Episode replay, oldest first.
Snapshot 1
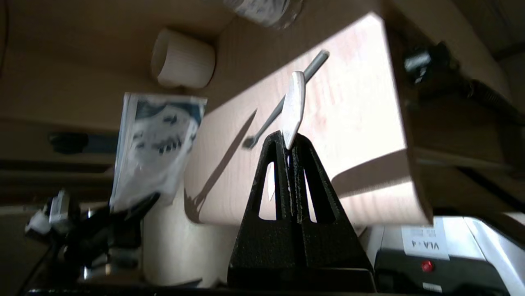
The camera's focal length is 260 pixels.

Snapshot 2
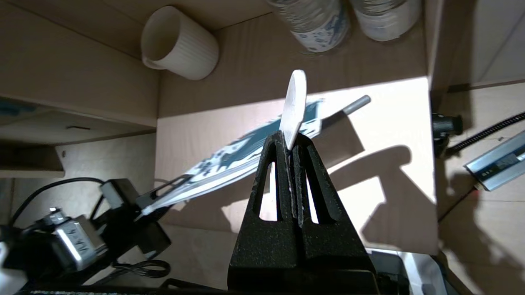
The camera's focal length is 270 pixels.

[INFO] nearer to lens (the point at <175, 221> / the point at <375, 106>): The point at <375, 106>.
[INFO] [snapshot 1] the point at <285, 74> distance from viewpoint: 0.35 m.
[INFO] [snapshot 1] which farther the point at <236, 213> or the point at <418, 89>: The point at <236, 213>.
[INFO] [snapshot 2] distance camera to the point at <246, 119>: 0.45 m.
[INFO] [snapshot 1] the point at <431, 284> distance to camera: 0.64 m.
